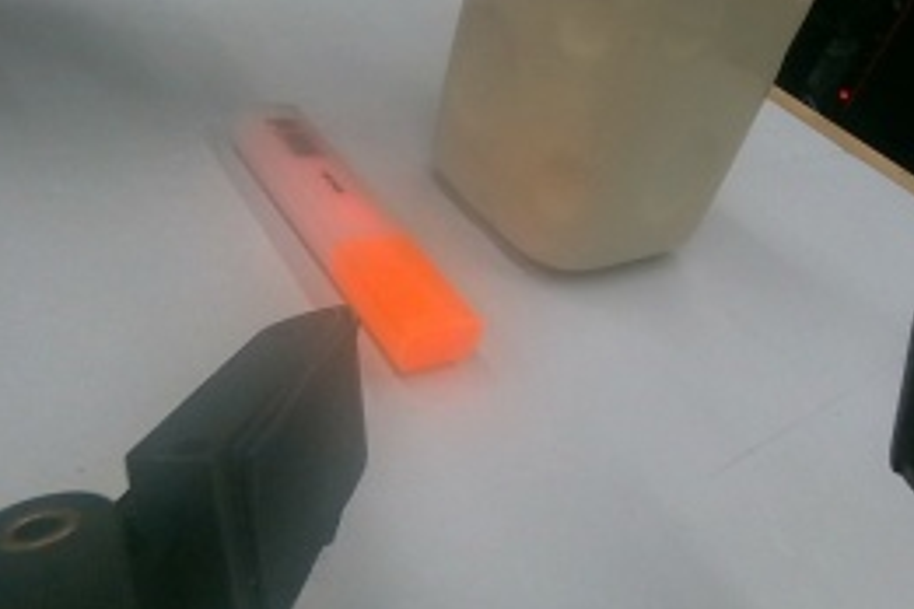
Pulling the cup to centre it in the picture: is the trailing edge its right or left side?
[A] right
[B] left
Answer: [A] right
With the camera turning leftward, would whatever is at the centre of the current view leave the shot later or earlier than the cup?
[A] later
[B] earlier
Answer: [A] later
